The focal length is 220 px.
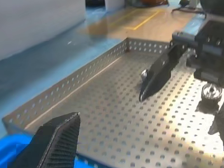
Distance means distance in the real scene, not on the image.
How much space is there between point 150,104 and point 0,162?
0.812ft

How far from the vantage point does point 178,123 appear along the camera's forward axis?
336mm

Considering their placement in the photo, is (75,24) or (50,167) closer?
(50,167)

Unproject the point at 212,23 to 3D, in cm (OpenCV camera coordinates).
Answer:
(9.6, -5.8, 20.7)

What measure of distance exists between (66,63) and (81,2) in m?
0.411

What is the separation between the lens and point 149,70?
219 mm

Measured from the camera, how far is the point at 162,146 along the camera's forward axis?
297 mm

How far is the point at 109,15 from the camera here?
3.255 feet

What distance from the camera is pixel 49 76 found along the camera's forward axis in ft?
1.714

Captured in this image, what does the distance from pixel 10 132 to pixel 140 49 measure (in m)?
0.386

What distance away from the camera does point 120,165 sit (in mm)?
276

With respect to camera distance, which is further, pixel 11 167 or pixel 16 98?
pixel 16 98

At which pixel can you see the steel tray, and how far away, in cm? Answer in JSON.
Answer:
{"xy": [112, 126], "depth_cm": 34.5}

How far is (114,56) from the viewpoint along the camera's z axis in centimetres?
56.6

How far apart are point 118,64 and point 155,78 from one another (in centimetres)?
34.1

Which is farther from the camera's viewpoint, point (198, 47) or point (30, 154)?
point (198, 47)

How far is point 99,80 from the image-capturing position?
48.8 cm

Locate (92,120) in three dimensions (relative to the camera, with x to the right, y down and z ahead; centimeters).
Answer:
(-3.3, 6.2, 36.4)
